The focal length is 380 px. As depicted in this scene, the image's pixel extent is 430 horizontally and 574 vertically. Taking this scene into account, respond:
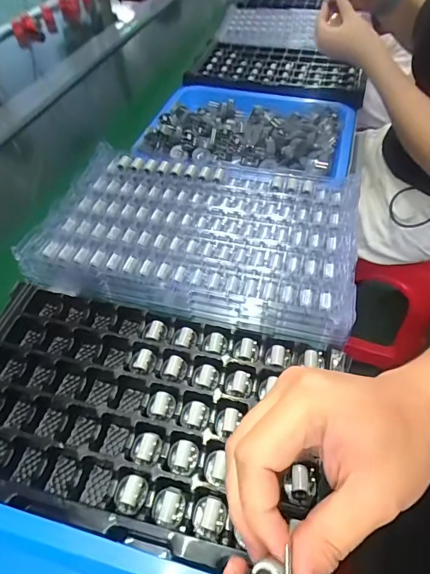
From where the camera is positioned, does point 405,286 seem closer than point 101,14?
Yes

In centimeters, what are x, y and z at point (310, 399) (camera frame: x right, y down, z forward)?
(4.6, 5.4, 18.3)

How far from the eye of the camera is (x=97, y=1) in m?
1.47

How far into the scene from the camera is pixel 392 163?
30.27 inches

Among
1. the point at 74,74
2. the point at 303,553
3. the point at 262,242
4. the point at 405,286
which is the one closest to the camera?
the point at 303,553

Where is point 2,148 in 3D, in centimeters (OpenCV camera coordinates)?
(-77.5, -50.7, 138.0)

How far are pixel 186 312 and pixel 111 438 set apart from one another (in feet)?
0.46

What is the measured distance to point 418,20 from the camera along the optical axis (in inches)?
23.41

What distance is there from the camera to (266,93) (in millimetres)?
718

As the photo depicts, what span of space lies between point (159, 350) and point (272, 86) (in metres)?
0.60

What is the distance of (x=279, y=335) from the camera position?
0.39 metres

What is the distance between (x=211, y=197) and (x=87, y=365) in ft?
0.87

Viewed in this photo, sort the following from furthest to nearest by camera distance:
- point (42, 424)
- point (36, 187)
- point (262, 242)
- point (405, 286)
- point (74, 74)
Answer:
1. point (74, 74)
2. point (36, 187)
3. point (405, 286)
4. point (262, 242)
5. point (42, 424)

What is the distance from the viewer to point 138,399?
373mm

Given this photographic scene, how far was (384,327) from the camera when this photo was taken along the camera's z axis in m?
1.22

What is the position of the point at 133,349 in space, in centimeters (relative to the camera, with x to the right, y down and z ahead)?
(-8.2, 6.3, 38.4)

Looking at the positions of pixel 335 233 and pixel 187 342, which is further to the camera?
pixel 335 233

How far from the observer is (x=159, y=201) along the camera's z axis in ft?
1.57

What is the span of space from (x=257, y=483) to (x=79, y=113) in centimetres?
211.5

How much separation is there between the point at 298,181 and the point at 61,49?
1.65m

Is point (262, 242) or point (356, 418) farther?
point (262, 242)

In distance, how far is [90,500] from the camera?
0.32 meters

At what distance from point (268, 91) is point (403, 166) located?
1.023 ft
